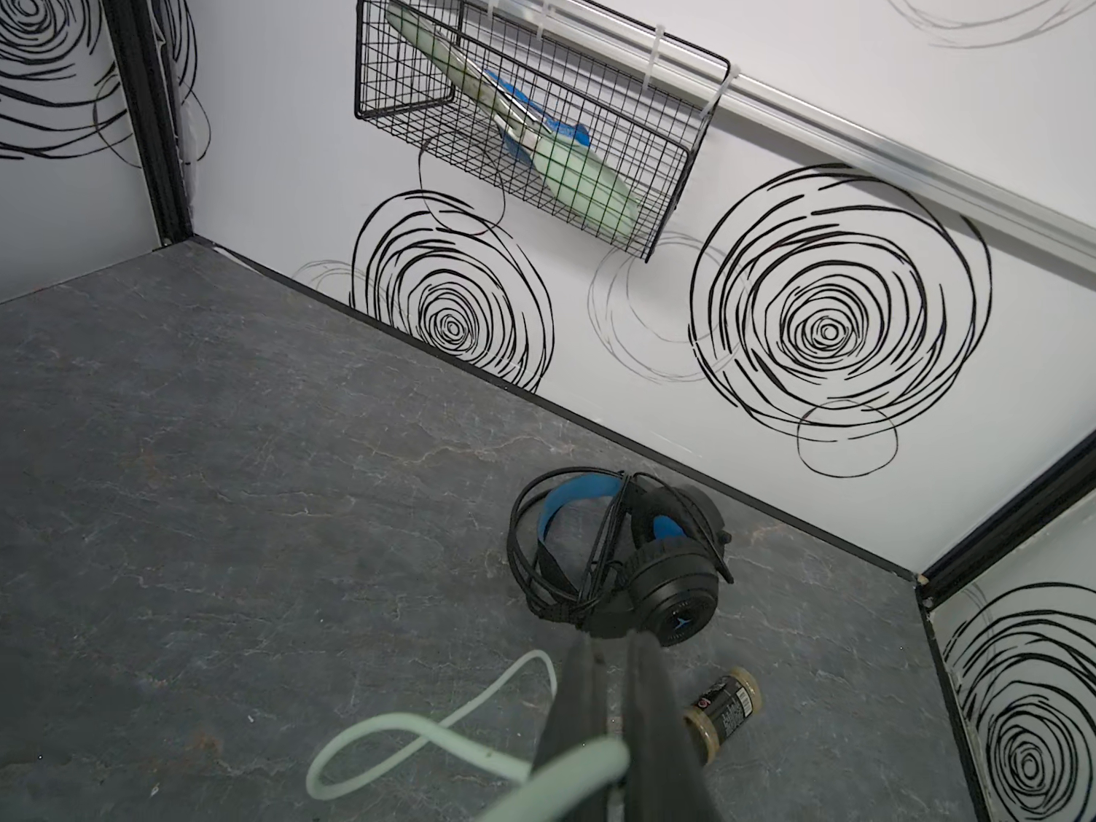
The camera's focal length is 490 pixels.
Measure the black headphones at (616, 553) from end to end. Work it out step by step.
Real span ≈ 22.2 cm
Endpoints: (507, 540), (728, 568)
Span in the image = √((728 − 507)² + (568 − 540)²) = 223 px
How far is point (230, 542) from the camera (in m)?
0.43
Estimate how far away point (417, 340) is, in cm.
73.4
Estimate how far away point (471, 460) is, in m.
0.57
